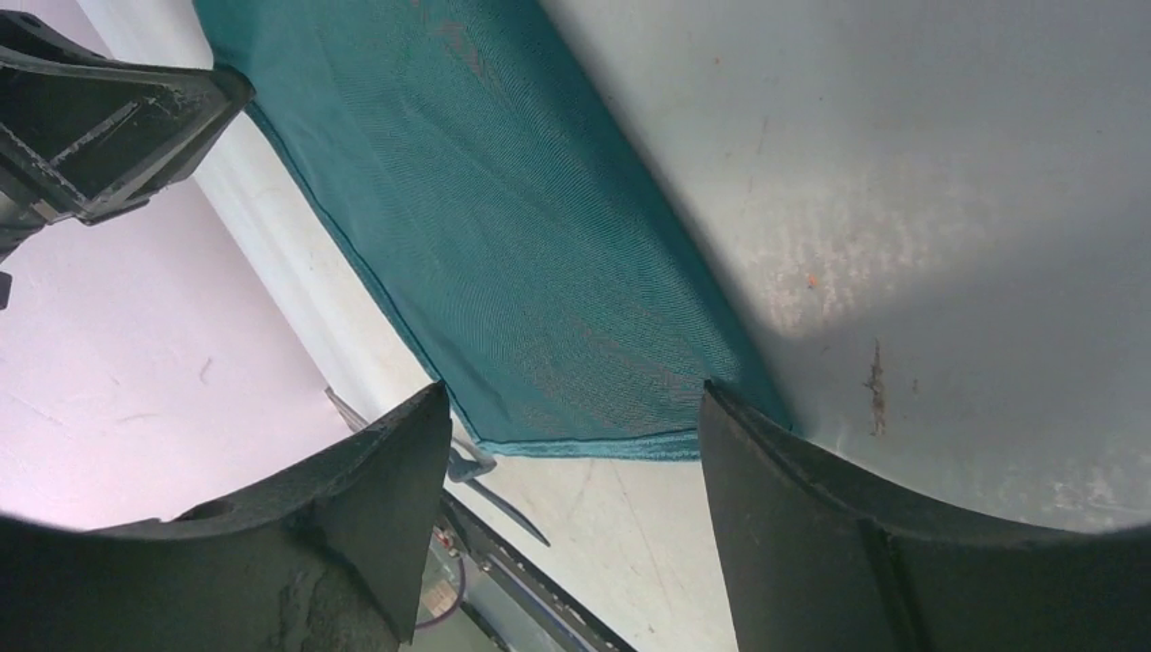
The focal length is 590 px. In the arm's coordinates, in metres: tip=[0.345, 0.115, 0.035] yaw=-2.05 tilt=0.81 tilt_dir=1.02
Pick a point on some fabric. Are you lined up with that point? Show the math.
Fabric: pixel (477, 184)
Where the gripper would land if lowered straight down: (632, 347)
Gap right in the image ≈ -0.064 m
Gap up in the image ≈ 0.021 m
Image right, in the arm's axes = (cos(yaw), sin(yaw)) = (cos(-2.05), sin(-2.05)) = (-0.461, -0.887)
Image up, in the arm's axes = (-sin(yaw), cos(yaw)) = (0.887, -0.461)
Move = gap right * image right + gap up * image up = -0.064 * (-0.461, -0.887) + 0.021 * (0.887, -0.461) = (0.048, 0.047) m
Goal = tip + move = (0.345, 0.115) + (0.048, 0.047) = (0.393, 0.162) m
Length of the move = sqrt(0.048^2 + 0.047^2) = 0.067 m
Lined up (within 0.02 m)? 0.067 >= 0.02, so no
